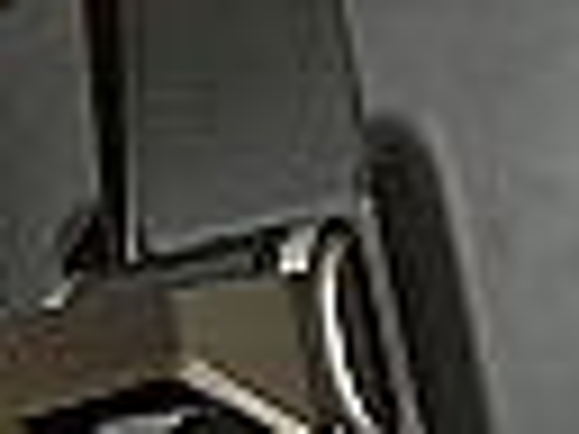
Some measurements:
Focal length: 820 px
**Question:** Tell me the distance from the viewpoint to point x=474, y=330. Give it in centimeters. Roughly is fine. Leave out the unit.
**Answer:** 43

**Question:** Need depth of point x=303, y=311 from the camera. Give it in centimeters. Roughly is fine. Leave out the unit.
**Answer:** 39

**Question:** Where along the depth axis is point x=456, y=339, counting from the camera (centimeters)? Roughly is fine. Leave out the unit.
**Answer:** 43

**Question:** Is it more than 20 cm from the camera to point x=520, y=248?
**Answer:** Yep.

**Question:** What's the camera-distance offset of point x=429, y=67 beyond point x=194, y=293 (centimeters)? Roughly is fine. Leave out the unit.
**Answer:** 13

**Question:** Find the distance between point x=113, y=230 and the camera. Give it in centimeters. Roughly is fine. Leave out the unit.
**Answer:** 55

